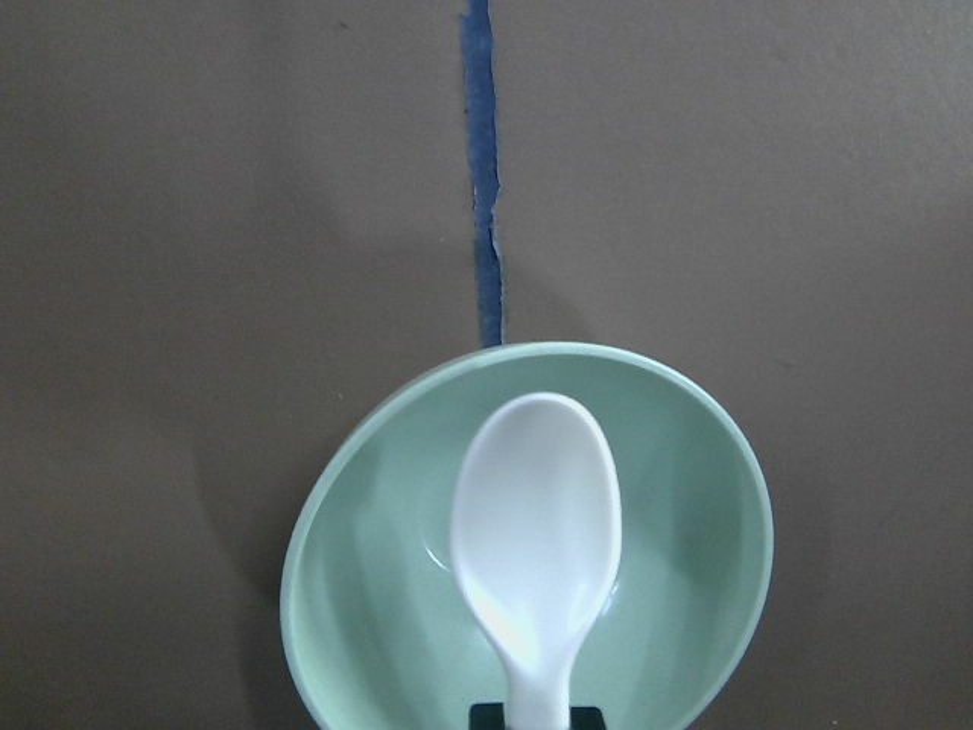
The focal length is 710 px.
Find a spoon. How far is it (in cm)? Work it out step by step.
Position in the image: (534, 531)
Opposite edges: (452, 561), (619, 561)
Span in pixels = 619 - 452 = 167 px
Actual span ≈ 3.4 cm
Depth = focal length × actual span / span in pixels = 710 × 3.4 / 167 = 14.5 cm
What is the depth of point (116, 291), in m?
0.198
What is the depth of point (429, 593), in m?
0.226
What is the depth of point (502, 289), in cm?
22.2
